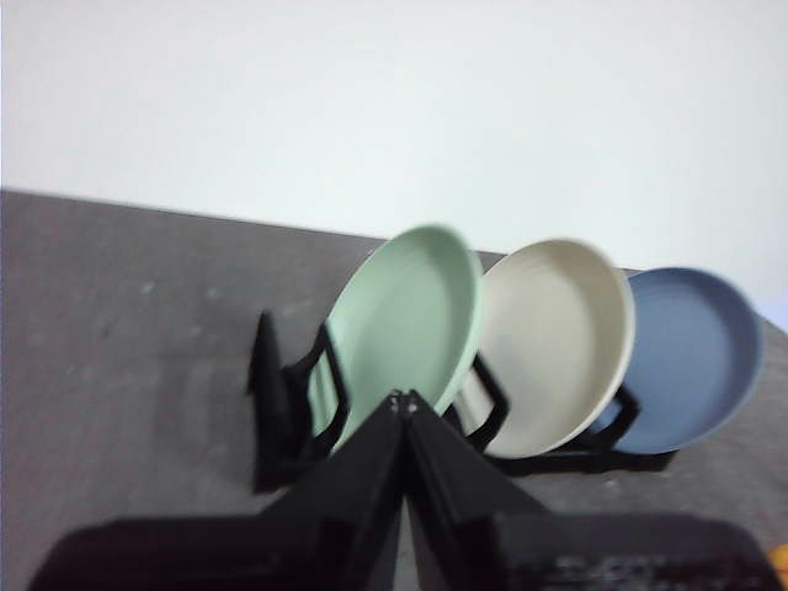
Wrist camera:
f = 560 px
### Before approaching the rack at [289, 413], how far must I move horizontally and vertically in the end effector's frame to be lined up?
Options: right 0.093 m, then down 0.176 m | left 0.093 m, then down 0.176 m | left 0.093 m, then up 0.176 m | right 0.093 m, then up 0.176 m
left 0.093 m, then down 0.176 m

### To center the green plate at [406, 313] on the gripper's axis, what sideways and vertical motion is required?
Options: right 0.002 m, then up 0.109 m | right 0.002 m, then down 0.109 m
right 0.002 m, then down 0.109 m

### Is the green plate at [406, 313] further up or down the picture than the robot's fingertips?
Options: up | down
up

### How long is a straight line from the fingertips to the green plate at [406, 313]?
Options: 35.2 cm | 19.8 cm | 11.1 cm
35.2 cm

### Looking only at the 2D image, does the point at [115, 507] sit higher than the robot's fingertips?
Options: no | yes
no

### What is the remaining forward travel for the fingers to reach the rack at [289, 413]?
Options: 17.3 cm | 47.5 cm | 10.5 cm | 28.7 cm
28.7 cm

